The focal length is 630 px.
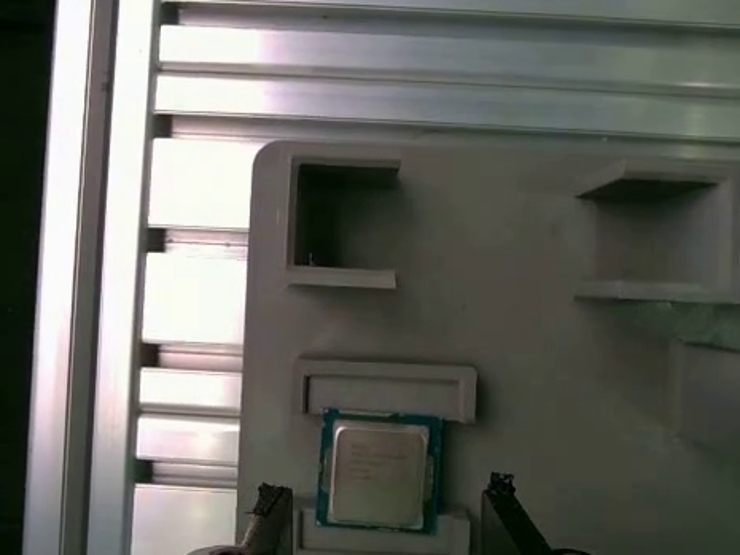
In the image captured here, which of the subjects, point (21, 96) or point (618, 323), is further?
point (21, 96)

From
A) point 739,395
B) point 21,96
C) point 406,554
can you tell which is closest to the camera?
point 739,395

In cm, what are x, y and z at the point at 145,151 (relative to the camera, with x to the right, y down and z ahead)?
(-7.8, -4.4, 21.6)

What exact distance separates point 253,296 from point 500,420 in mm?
92

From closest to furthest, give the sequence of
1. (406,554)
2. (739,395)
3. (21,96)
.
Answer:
(739,395) < (406,554) < (21,96)

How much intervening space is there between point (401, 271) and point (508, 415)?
59 mm

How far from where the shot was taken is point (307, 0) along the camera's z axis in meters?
0.216

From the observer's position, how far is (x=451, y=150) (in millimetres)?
210

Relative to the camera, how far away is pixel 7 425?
1.056 metres

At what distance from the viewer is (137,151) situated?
216 millimetres

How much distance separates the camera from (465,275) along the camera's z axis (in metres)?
0.210

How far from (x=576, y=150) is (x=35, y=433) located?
8.34 inches

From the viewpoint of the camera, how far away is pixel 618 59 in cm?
21.9

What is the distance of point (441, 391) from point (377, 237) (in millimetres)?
54

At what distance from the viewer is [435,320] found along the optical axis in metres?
0.210

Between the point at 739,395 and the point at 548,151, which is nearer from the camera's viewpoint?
the point at 739,395

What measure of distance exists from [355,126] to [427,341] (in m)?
0.078

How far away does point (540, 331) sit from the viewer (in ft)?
0.690

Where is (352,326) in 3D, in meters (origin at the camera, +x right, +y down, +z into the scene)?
(-0.006, 0.016, 0.210)

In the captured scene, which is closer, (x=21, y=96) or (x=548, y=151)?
(x=548, y=151)

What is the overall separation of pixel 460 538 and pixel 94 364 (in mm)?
137

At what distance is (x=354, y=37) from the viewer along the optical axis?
217mm

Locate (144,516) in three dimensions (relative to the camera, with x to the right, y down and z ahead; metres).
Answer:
(-0.078, 0.082, 0.216)
